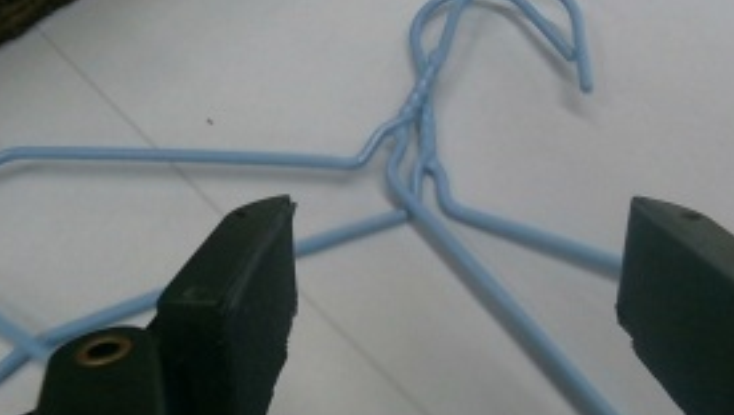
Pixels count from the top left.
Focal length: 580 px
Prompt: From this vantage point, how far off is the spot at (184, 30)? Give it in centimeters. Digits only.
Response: 24.8

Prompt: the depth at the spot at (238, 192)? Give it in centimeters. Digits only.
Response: 20.6

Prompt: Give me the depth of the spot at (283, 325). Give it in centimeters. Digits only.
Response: 9.1

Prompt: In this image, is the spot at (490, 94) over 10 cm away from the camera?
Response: Yes

